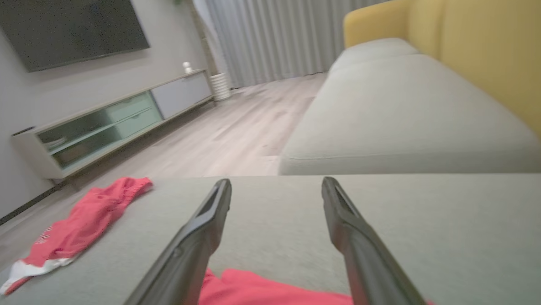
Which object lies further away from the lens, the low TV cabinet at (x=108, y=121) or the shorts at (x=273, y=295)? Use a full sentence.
In terms of distance to the camera, between the low TV cabinet at (x=108, y=121) and the shorts at (x=273, y=295) the larger belongs to the low TV cabinet.
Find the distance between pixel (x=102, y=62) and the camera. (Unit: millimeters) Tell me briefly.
The camera sees pixel (x=102, y=62) at a depth of 2185 mm.
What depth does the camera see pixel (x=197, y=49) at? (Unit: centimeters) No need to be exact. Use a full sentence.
Relative to the camera, pixel (x=197, y=49) sits at a depth of 333 cm.
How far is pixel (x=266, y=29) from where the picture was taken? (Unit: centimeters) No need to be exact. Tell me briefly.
The depth of pixel (x=266, y=29) is 350 cm.
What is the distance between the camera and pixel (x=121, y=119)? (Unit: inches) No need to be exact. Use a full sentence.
From the viewpoint of this photo, pixel (x=121, y=119) is 78 in away.
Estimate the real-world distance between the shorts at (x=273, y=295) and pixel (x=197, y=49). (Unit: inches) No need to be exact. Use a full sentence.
In the real scene, the shorts at (x=273, y=295) and pixel (x=197, y=49) are separated by 145 in, point to point.
